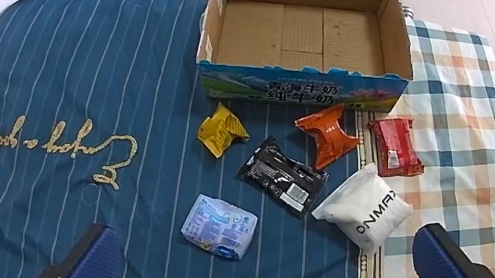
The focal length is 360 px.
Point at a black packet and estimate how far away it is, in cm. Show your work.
Location: (293, 183)
Opposite edges: (251, 154), (315, 196)
Span in pixels = √((315 − 251)² + (196 − 154)²) = 77 px
Actual span ≈ 11.4 cm
Distance from the camera = focal length × actual span ÷ span in pixels = 360 × 11.4 ÷ 77 = 53.3 cm
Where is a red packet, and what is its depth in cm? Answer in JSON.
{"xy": [396, 160], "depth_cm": 52.6}
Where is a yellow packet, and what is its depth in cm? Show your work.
Location: (219, 128)
Opposite edges: (206, 145), (236, 118)
Span in pixels = √((236 − 206)² + (145 − 118)²) = 40 px
Actual span ≈ 6.3 cm
Distance from the camera = focal length × actual span ÷ span in pixels = 360 × 6.3 ÷ 40 = 56.7 cm
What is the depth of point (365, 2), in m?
0.659
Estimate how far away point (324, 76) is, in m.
0.500
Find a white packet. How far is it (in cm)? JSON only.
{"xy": [364, 207], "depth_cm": 46.0}
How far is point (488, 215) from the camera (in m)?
0.503
